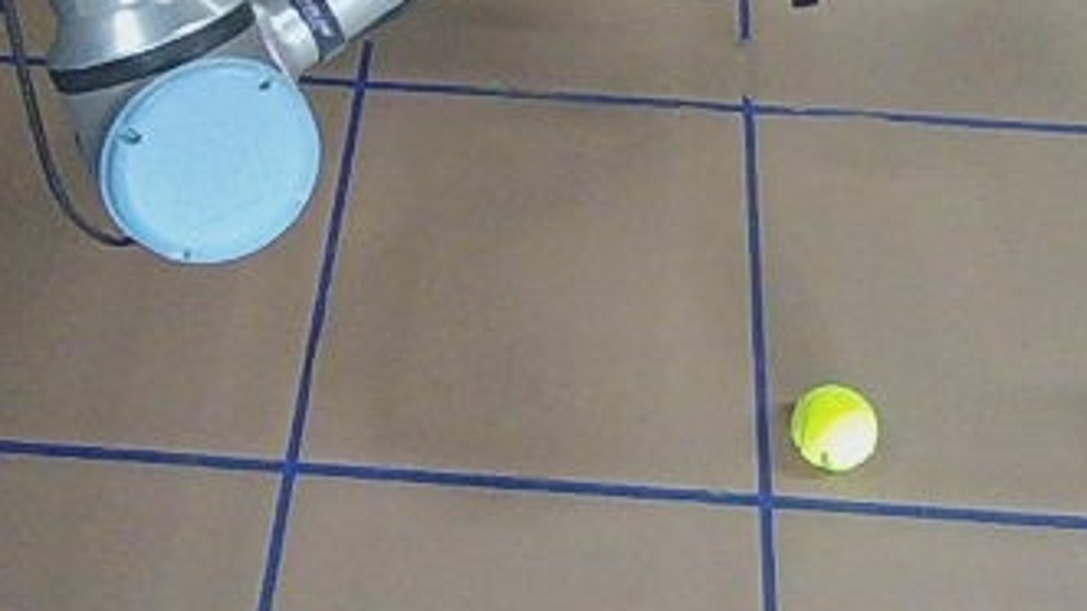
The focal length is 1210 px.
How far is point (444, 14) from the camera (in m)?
1.308
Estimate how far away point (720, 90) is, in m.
1.252
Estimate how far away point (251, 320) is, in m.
1.098
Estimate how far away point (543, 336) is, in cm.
108.8
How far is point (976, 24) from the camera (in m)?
1.299
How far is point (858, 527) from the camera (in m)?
0.993
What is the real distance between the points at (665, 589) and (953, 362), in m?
0.332
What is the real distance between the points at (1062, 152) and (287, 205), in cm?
85.6
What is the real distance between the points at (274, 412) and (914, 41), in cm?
75.5
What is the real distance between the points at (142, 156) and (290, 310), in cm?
50.5
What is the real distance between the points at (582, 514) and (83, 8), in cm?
59.8
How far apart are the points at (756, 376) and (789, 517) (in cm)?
12.4
